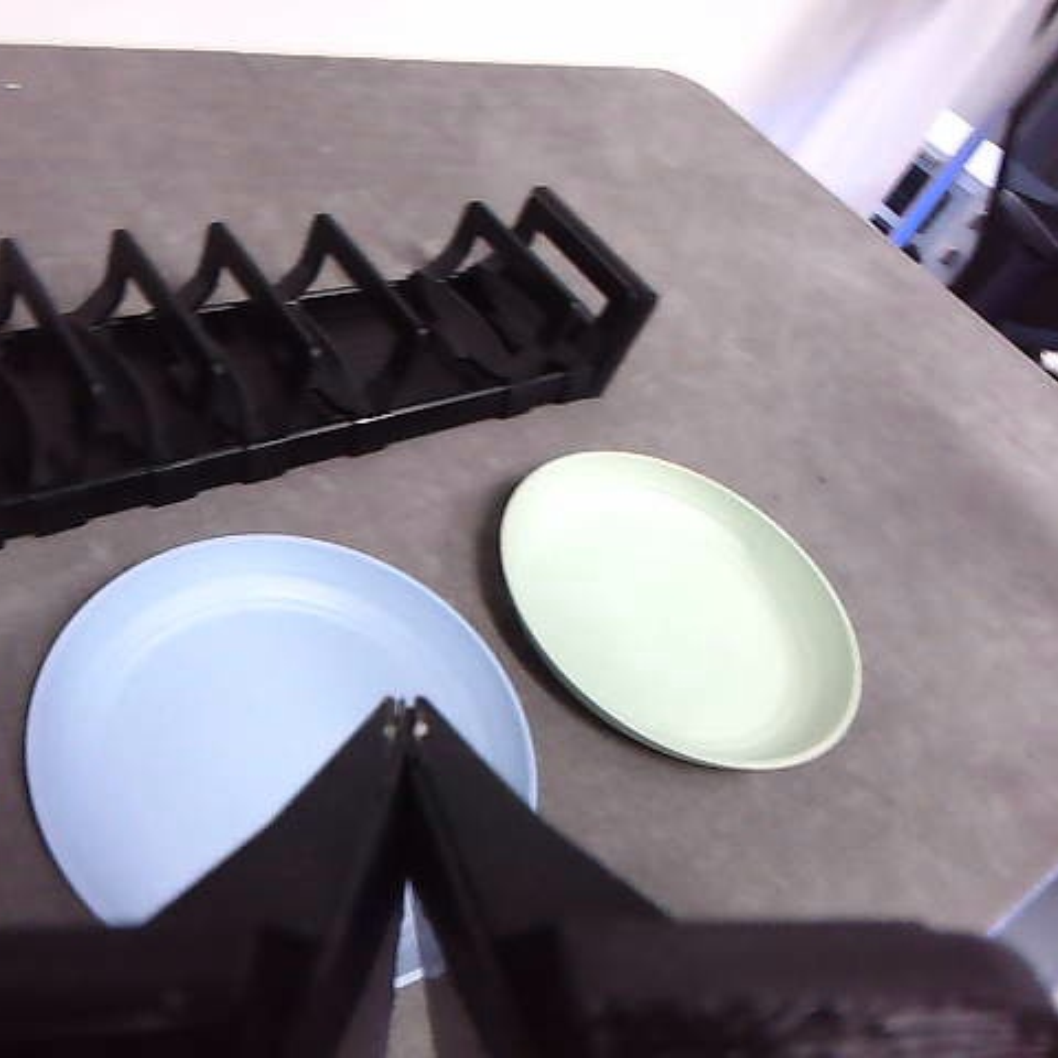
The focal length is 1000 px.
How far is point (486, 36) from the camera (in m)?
0.947
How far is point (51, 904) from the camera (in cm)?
34.9
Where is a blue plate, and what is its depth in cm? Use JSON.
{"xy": [261, 730], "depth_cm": 41.5}
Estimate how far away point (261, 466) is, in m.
0.498
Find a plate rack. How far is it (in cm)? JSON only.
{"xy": [261, 355], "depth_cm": 52.7}
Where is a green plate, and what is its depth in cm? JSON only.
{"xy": [679, 602], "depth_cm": 54.1}
